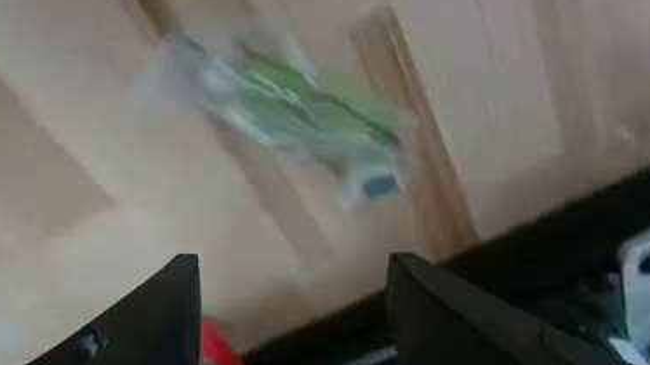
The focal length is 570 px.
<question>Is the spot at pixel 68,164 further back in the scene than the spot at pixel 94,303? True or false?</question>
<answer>False</answer>
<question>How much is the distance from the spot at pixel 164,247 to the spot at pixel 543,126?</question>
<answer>The straight-line distance between the spot at pixel 164,247 and the spot at pixel 543,126 is 11.5 cm.</answer>
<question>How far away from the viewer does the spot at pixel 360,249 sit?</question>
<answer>Looking through the camera, the spot at pixel 360,249 is about 18.3 cm away.</answer>
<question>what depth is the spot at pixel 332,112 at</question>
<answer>From the lens, the spot at pixel 332,112 is about 15.0 cm away.</answer>
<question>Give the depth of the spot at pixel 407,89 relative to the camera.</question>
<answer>Along the camera's viewing axis, the spot at pixel 407,89 is 15.2 cm out.</answer>
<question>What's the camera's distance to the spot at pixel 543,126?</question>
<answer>The camera depth at the spot at pixel 543,126 is 17.0 cm.</answer>
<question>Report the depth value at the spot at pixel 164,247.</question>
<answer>Relative to the camera, the spot at pixel 164,247 sits at a depth of 16.4 cm.</answer>
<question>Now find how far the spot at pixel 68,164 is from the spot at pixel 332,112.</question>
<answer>The spot at pixel 68,164 lies at a distance from the spot at pixel 332,112 of about 7.0 cm.</answer>
